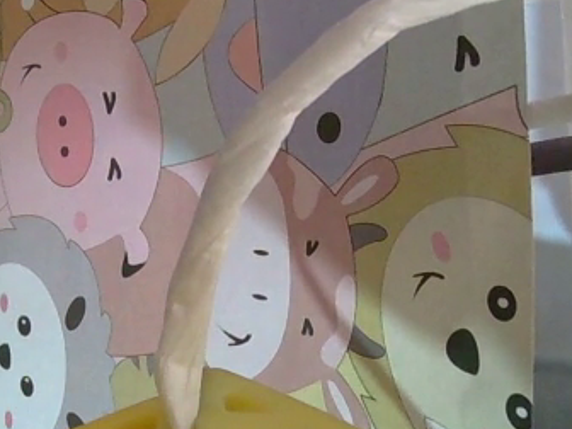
| the spot at (165, 269) depth value | 14.8 cm |
| the spot at (213, 230) distance to camera | 7.8 cm |
| the spot at (167, 0) range from camera | 14.6 cm |
| the spot at (487, 159) camera range | 11.7 cm |
| spatial distance the spot at (165, 269) to the spot at (290, 92) | 8.0 cm |
| depth of the spot at (271, 417) | 8.1 cm |
| Euclidean the spot at (50, 261)–the spot at (213, 230) | 10.4 cm |
| depth of the spot at (290, 92) | 7.7 cm |
